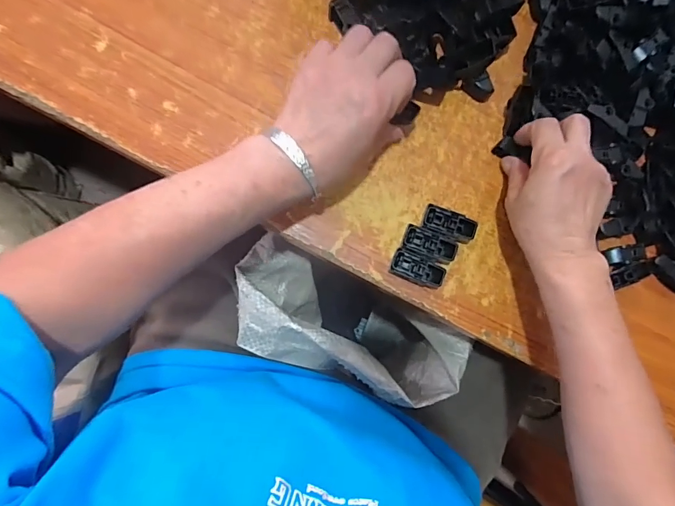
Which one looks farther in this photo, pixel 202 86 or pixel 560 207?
pixel 202 86

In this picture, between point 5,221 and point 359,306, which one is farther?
point 359,306

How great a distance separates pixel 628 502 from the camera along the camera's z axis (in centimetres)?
25.1

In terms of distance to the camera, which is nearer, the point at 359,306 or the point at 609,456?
the point at 609,456

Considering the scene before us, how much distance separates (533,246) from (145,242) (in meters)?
0.285

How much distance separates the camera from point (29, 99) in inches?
15.14

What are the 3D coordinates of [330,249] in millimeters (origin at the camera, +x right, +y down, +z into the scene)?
(-5, -2, 381)

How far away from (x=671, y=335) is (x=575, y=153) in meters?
0.241

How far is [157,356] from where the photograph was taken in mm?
430

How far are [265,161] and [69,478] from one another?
0.214 meters

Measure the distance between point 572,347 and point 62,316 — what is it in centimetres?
34.5

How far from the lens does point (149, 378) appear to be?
415 millimetres

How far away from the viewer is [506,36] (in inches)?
15.17

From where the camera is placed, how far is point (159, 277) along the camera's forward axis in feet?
0.941

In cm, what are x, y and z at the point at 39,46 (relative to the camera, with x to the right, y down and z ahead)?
(-24.6, -17.1, 39.0)

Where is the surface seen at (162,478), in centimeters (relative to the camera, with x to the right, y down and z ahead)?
(-8.7, 11.5, 21.2)

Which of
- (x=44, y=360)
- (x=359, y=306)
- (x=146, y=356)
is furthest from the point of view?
(x=359, y=306)

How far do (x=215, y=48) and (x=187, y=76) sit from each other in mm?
37

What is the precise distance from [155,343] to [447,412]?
1.074 ft

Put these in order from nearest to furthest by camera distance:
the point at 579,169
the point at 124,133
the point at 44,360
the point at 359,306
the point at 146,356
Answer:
the point at 44,360 < the point at 579,169 < the point at 124,133 < the point at 146,356 < the point at 359,306

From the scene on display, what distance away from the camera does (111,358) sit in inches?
19.71

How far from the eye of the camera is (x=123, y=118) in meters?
0.386

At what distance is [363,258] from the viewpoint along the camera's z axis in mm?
382
